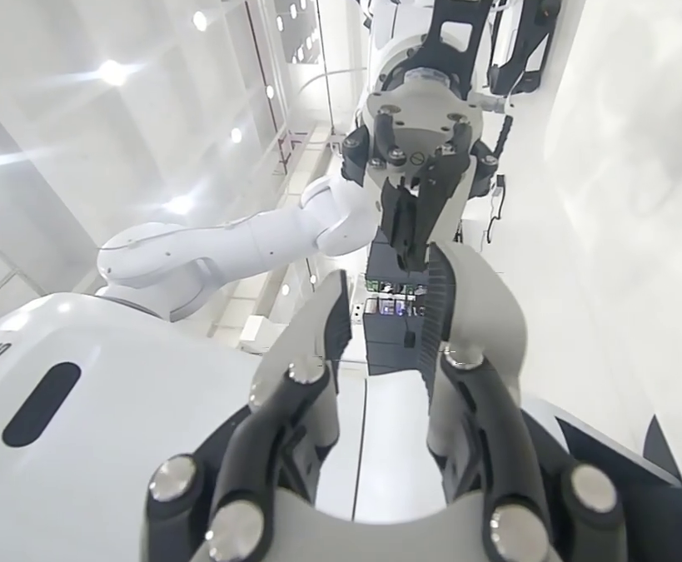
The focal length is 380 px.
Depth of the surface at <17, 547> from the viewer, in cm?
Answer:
30.5 cm from the camera.
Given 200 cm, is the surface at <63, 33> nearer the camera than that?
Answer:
Nope.
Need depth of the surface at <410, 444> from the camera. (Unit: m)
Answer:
Around 0.336 m.
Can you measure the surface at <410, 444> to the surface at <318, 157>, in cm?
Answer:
~766.3 cm
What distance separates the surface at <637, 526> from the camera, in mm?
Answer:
The depth is 467 mm.
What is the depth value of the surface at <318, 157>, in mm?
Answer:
Maybe 7511 mm.
